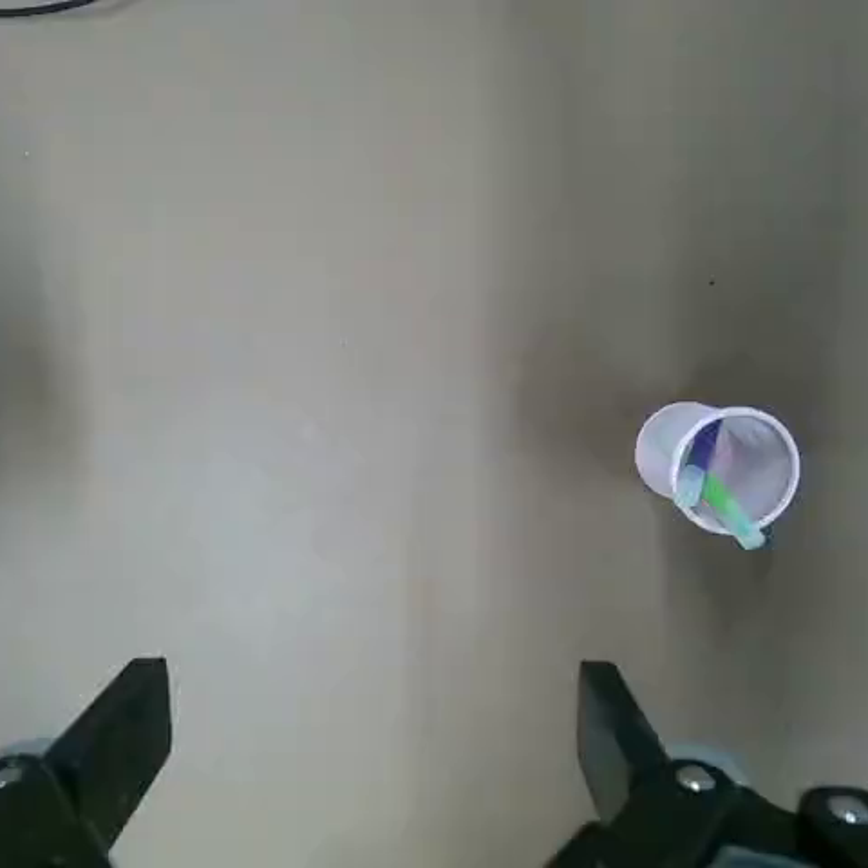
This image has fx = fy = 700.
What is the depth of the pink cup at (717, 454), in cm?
50.8
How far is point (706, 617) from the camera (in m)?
0.604
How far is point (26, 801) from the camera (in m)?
0.091
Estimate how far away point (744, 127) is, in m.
0.542
